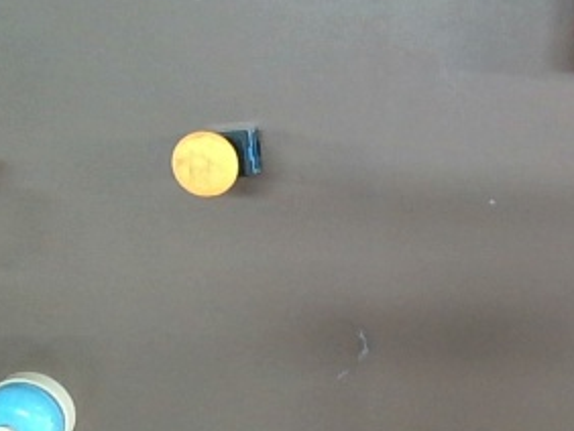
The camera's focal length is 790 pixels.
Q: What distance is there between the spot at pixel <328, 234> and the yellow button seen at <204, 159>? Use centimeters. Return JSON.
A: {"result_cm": 11.9}
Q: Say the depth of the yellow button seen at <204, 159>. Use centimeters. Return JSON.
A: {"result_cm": 48.2}
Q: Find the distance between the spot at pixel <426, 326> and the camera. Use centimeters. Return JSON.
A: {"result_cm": 56.2}
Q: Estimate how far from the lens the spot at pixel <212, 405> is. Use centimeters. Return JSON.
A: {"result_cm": 60.2}
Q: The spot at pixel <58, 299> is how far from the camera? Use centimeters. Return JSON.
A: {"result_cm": 60.3}
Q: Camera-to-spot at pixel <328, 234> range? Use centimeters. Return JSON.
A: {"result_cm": 56.0}
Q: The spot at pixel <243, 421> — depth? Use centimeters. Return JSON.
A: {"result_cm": 60.1}
